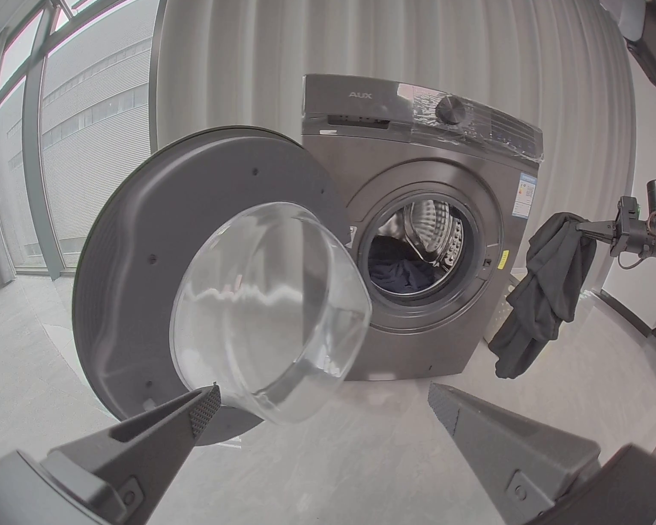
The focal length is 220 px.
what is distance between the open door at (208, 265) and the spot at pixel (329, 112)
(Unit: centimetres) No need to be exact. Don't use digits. Thirty-five centimetres.
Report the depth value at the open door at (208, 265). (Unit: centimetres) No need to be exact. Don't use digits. Nineteen centimetres.
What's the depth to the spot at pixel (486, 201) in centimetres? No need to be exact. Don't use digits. Forty-six centimetres.
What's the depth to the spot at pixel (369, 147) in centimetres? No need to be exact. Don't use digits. Forty-one centimetres.
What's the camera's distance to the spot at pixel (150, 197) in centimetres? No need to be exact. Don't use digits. Thirteen centimetres.
